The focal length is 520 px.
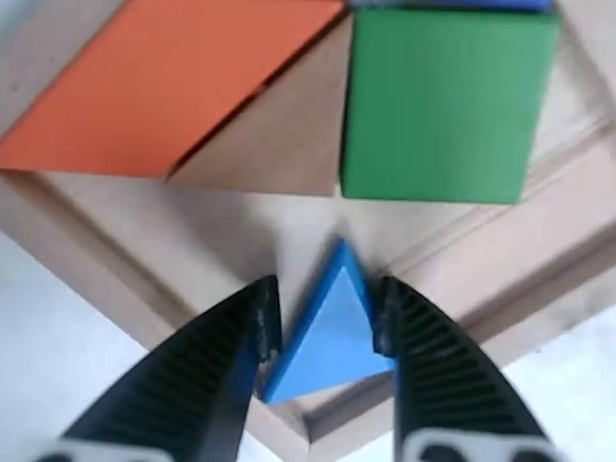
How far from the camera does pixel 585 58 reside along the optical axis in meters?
0.09

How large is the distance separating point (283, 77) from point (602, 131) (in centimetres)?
6.1

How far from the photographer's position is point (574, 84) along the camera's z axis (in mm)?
95

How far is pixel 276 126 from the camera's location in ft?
0.31

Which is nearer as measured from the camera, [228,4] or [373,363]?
[228,4]

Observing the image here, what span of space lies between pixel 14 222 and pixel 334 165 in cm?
6.5

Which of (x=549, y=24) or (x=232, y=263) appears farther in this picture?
(x=232, y=263)

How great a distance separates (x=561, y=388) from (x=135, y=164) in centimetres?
11.2

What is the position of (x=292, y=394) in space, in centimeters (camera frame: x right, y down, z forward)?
(-0.4, 3.9, 12.4)

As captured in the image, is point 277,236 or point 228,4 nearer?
point 228,4

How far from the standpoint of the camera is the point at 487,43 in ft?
0.28

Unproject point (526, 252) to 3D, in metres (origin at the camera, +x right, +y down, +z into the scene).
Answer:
(0.047, 0.005, 0.112)

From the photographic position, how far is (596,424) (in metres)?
0.14

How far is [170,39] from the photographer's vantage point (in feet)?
0.28

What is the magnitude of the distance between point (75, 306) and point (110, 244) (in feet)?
0.07

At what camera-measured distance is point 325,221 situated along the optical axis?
0.360 ft

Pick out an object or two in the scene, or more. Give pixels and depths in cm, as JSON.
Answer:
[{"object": "small blue triangle", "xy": [329, 341], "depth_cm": 11.7}]

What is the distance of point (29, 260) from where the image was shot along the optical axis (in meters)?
0.12
